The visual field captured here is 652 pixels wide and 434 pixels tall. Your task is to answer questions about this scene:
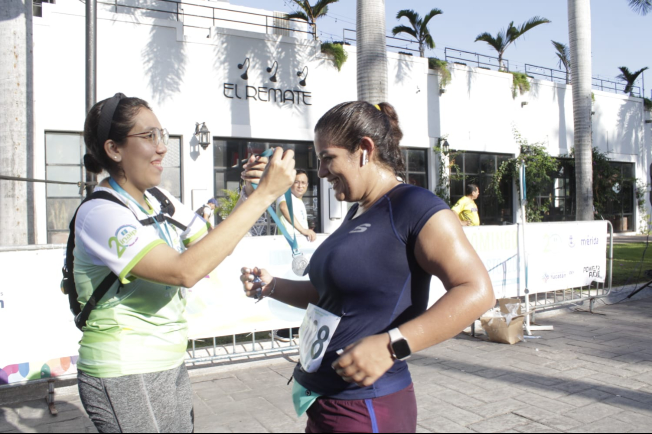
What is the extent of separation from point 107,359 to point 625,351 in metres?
5.86

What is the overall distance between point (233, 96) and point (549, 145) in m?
13.7

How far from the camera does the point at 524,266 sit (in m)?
7.36

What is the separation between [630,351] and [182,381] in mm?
5558

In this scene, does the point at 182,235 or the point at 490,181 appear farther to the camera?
the point at 490,181

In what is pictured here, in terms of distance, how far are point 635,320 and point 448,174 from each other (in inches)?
429

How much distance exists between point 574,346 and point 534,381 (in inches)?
62.2

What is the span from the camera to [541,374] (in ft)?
16.6

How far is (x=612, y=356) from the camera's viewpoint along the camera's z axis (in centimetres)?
561

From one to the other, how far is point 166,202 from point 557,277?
706cm

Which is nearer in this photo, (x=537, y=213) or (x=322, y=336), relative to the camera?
(x=322, y=336)

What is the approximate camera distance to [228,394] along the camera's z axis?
4699 millimetres

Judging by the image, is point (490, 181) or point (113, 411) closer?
point (113, 411)

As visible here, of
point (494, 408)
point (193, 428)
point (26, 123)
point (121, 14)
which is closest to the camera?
point (193, 428)

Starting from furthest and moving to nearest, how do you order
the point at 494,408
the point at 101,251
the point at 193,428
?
1. the point at 494,408
2. the point at 193,428
3. the point at 101,251

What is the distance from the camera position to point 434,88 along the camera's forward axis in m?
18.0

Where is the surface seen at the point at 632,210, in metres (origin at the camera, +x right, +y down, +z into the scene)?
(14.71, -0.30, 24.84)

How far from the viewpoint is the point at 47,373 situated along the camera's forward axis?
4.52 m

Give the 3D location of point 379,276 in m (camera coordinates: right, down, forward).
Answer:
(0.18, 0.19, 1.69)

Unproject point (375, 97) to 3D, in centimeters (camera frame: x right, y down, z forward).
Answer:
(108, -264, 1141)

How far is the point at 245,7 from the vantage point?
67.7 feet

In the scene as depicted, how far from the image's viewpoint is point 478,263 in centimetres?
162

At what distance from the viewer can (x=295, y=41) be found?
15.2m
